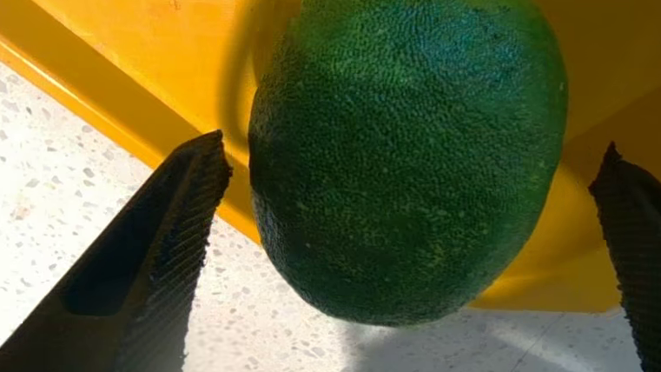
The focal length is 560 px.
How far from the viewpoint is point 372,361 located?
0.747 feet

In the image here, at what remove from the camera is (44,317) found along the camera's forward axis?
3.08 inches

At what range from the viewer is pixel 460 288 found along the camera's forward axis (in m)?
0.105

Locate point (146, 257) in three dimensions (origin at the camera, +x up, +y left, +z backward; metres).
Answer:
(-0.011, 0.029, -0.090)

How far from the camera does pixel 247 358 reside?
23.1 centimetres

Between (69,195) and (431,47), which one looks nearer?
(431,47)

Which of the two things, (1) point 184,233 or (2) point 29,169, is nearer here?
(1) point 184,233

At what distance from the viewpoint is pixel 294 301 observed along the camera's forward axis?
0.679 ft

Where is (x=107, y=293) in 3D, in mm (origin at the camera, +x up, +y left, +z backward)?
(-16, 33, -84)

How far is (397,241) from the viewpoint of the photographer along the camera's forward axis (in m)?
0.096

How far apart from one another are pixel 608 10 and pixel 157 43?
11.1 cm

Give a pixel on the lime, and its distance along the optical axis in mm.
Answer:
(407, 130), 87 mm

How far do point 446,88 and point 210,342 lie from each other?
174 mm

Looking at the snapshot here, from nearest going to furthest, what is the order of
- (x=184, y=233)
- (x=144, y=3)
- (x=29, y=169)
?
(x=184, y=233), (x=144, y=3), (x=29, y=169)

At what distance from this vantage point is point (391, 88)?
0.086 metres

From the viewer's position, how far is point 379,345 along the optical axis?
221 mm

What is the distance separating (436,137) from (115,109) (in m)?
0.095
